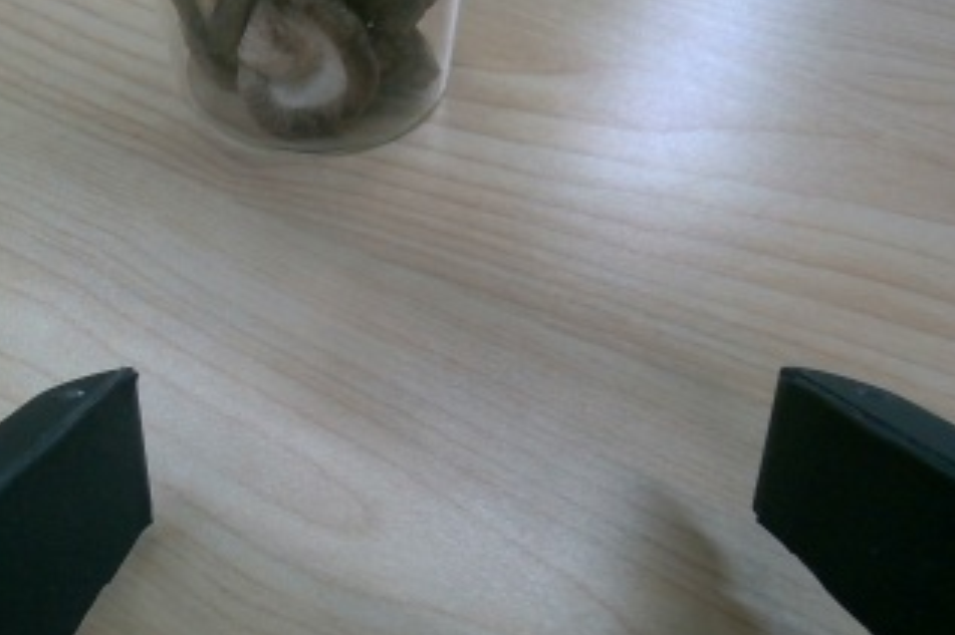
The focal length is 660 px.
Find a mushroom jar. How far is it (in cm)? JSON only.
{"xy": [314, 64], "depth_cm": 12.8}
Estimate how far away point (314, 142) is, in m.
0.140
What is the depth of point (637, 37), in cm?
17.3
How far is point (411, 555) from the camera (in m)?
0.100
